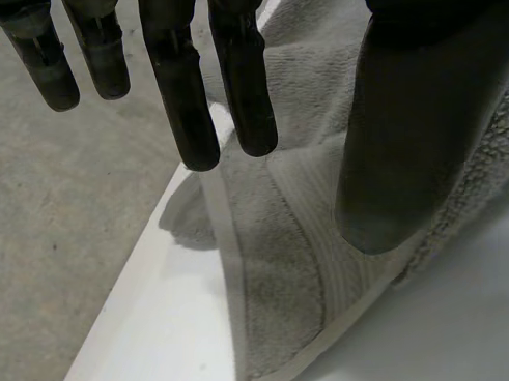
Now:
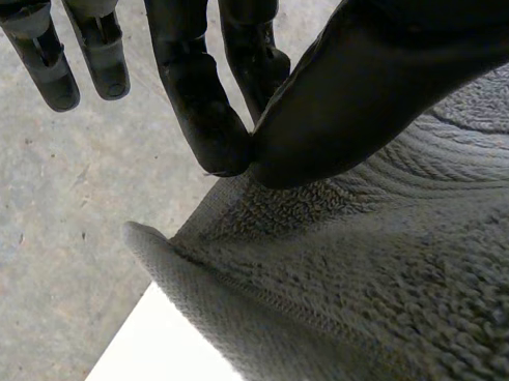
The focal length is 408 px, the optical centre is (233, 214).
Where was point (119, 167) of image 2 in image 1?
[77, 186]
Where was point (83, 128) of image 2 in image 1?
[42, 159]
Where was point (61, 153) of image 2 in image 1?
[26, 182]
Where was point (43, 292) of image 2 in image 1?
[27, 298]
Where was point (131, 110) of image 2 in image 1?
[83, 137]
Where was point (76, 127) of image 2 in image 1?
[36, 159]
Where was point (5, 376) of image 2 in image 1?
[6, 369]
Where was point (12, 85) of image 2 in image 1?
out of view
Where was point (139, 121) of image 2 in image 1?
[89, 145]
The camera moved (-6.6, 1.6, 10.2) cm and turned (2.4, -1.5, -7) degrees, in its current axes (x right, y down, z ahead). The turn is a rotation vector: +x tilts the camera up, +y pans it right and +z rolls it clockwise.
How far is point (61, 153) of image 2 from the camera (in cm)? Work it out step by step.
In image 1: (26, 182)
Lens distortion: small
With the camera's turn undone = (26, 182) rotated by (-2.4, 1.5, 7) degrees = (44, 175)
Disparity in y = 175 − 153 = 22 px
Pixels from centre = 175 − 214 = -39 px
Depth = (focal length × move down − pixels from centre × move ahead) / disparity = (408 × 1.6 − (-39) × 10.2) / 22 = (652.8 − (-397.8)) / 22 = 1050.6 / 22 = 47.8 cm
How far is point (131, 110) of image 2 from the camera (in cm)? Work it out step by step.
In image 1: (83, 137)
Lens distortion: small
With the camera's turn undone = (83, 137) rotated by (-2.4, 1.5, 7) degrees = (105, 138)
Disparity in y = 138 − 110 = 28 px
Pixels from centre = 138 − 214 = -76 px
Depth = (focal length × move down − pixels from centre × move ahead) / disparity = (408 × 1.6 − (-76) × 10.2) / 28 = (652.8 − (-775.2)) / 28 = 1428 / 28 = 51.0 cm
